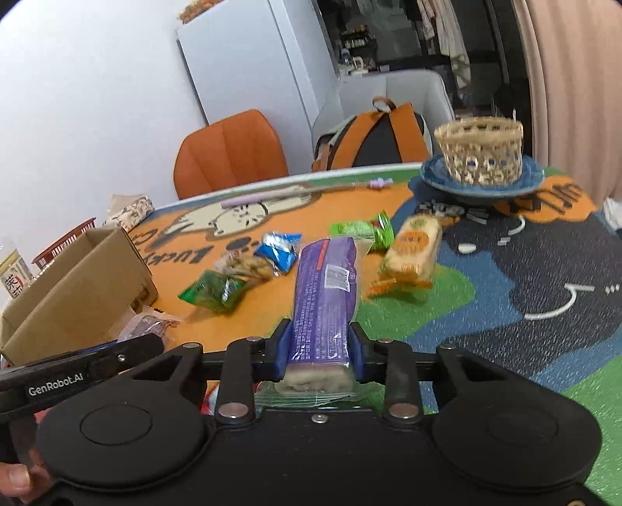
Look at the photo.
more distant of the spot at <443, 35> / the spot at <555, 138> ... the spot at <443, 35>
the spot at <257, 120> depth estimate ... 41.1 inches
spatial distance the spot at <451, 379> to the spot at <555, 138> ... 64.1 inches
spatial distance the spot at <274, 66> to the spot at <257, 120> ... 9.3 inches
the spot at <451, 379> depth (from camera) ... 2.7 inches
the spot at <361, 53> z distance from camera ... 95.9 inches
distance camera to the spot at <238, 117> ... 42.3 inches
true distance the spot at <238, 117> to the spot at <443, 35> ... 73.5 inches
